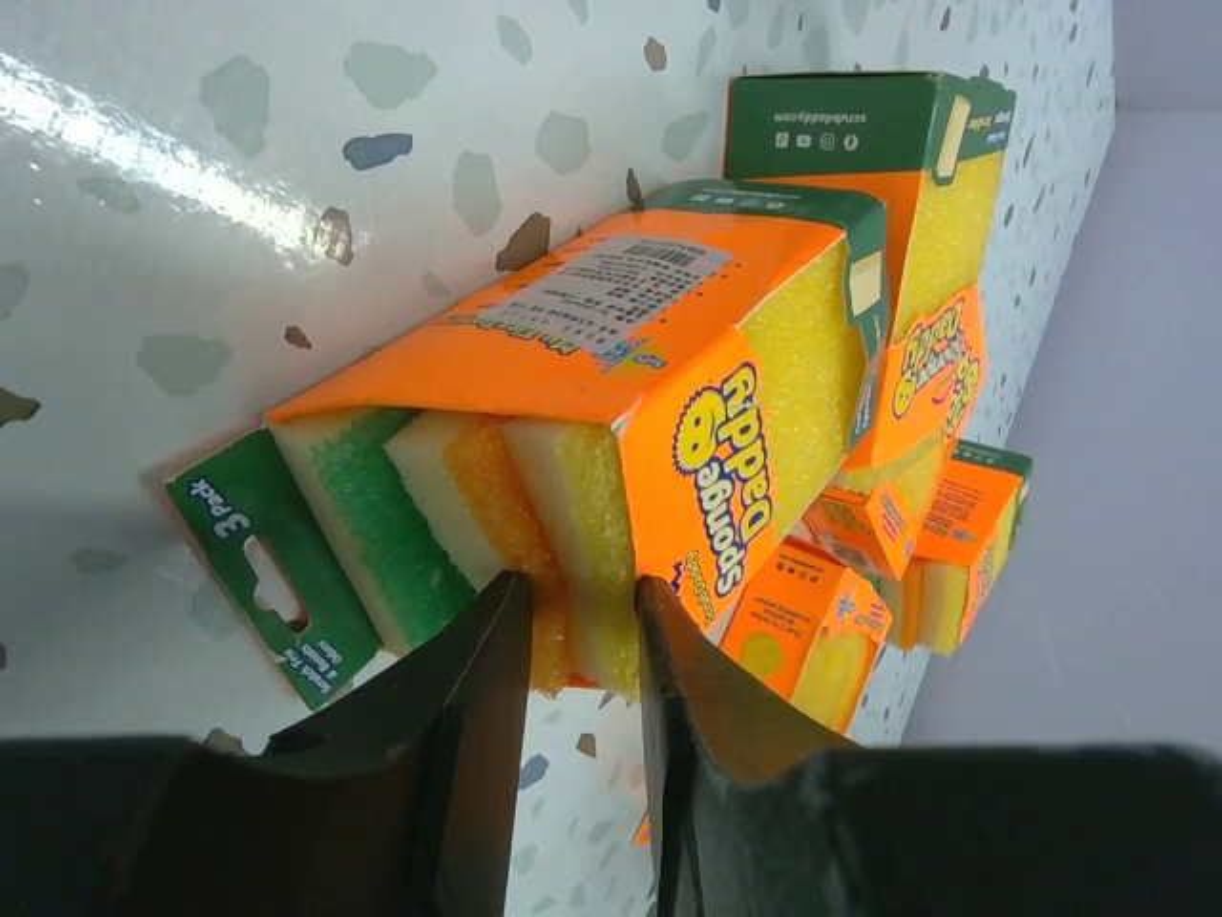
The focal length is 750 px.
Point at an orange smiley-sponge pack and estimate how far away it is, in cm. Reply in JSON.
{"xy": [669, 377], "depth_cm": 13.0}
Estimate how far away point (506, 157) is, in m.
0.174
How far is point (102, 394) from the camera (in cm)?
12.3
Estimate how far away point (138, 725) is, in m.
0.143
